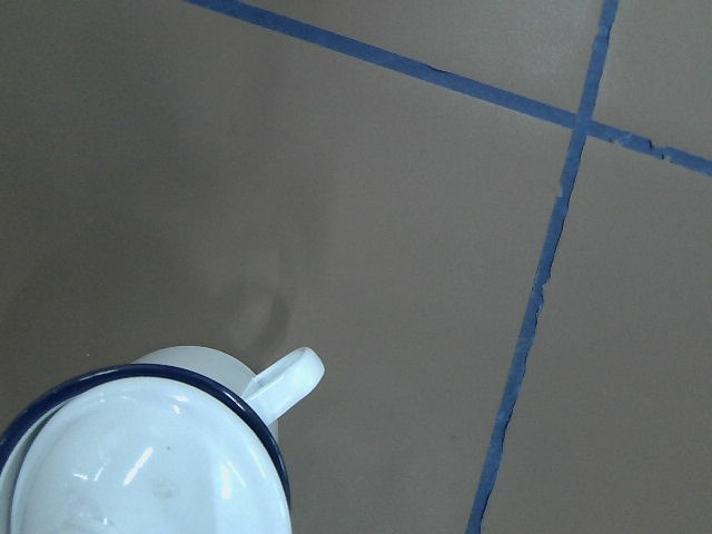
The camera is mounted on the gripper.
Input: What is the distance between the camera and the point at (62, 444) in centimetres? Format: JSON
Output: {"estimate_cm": 17.2}
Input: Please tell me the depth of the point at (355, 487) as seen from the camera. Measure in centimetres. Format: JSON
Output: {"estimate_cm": 29.7}
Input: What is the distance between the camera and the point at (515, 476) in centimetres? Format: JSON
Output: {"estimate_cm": 30.9}
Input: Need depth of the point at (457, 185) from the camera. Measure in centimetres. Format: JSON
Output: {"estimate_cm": 30.4}
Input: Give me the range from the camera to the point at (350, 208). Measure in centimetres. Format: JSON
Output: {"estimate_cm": 29.6}
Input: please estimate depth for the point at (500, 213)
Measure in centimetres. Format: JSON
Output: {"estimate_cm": 30.7}
